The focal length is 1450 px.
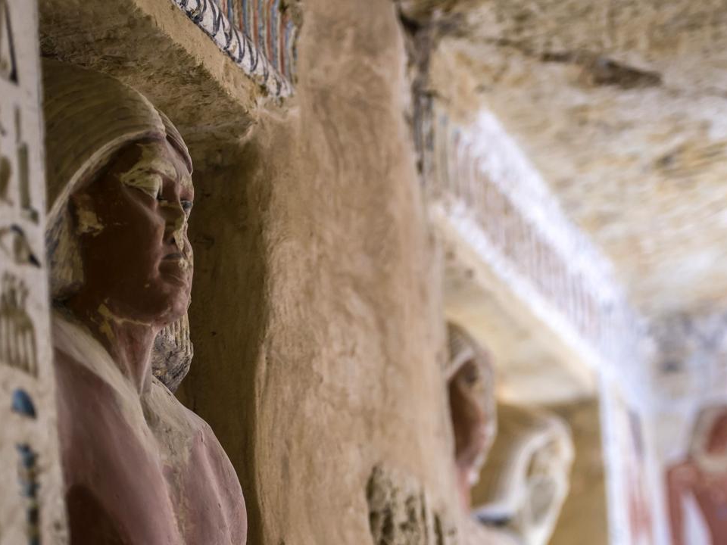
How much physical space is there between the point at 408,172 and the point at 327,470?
2.80 ft

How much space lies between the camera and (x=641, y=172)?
14.5ft

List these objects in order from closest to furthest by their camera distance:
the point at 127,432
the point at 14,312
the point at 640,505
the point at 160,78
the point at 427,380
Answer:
the point at 14,312 < the point at 127,432 < the point at 160,78 < the point at 427,380 < the point at 640,505

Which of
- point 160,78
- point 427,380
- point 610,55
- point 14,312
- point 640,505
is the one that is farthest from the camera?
point 640,505

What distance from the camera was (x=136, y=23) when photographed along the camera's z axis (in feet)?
6.97

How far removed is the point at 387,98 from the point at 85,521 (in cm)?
158

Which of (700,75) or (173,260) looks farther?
(700,75)

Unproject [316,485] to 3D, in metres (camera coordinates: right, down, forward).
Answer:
(-0.08, 0.36, 2.48)

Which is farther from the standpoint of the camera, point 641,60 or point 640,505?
point 640,505

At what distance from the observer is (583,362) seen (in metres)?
4.89

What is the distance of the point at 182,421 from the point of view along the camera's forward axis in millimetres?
2119

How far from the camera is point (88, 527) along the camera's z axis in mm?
1689

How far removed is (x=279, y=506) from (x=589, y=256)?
288cm

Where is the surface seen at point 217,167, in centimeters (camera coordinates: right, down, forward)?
(-26, -18, 255)

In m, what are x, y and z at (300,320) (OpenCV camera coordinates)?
(-0.11, 0.08, 2.53)

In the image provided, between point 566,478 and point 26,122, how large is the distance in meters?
3.43

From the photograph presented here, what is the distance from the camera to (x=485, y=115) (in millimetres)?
3913

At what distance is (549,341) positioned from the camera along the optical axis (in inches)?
177

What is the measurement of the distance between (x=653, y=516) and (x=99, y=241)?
404cm

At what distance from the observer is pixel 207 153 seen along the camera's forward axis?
99.8 inches

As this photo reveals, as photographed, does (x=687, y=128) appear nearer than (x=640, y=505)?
Yes

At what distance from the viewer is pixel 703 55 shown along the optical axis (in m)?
3.64

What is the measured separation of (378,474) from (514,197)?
1.65 metres
